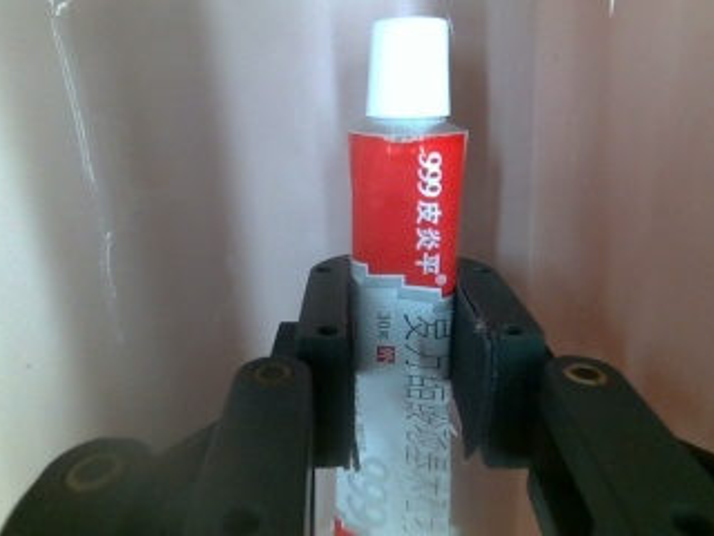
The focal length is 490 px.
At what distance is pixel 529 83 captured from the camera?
10.7 cm

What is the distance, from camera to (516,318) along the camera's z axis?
80 mm

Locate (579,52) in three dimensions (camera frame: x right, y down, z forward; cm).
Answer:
(4.8, -4.7, 10.5)

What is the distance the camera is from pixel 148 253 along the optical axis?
0.11m

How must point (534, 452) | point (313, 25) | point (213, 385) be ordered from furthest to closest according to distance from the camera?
point (213, 385)
point (313, 25)
point (534, 452)

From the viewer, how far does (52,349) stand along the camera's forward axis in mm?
117

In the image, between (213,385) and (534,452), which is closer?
(534,452)

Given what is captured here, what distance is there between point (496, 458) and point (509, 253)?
5.4 centimetres

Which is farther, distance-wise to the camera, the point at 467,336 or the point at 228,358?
the point at 228,358

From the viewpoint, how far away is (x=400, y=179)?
82 mm

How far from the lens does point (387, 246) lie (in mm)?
86

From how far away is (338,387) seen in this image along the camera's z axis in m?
0.08

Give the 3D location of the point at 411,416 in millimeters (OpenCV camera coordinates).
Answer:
(10, 28, 92)

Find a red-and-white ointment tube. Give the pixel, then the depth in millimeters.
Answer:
(404, 211), 83 millimeters

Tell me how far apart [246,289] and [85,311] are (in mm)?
39

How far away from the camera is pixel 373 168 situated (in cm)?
8.2

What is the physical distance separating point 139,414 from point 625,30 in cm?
14.6

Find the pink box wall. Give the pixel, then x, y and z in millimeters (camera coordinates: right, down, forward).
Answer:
(161, 168), at (-43, -22, 108)

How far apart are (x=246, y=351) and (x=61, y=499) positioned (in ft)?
0.22
